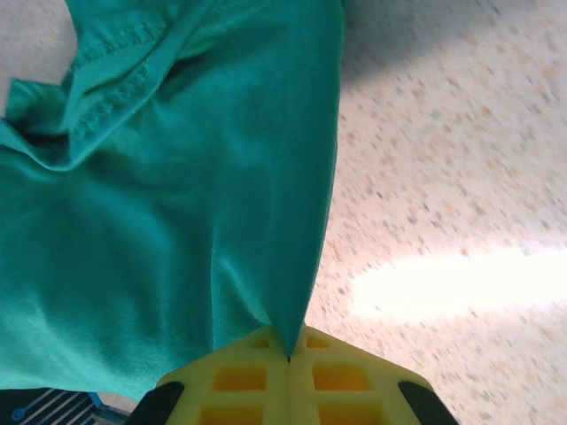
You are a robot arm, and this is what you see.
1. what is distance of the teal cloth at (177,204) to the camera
17.5 centimeters
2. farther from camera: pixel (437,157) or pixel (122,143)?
pixel (122,143)
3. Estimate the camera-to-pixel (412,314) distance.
20.5 centimeters
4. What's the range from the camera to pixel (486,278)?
17.4 centimeters
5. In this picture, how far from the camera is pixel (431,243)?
18.2 centimeters
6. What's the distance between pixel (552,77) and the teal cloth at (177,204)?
16.9 centimeters
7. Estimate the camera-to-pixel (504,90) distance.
14.1 centimeters
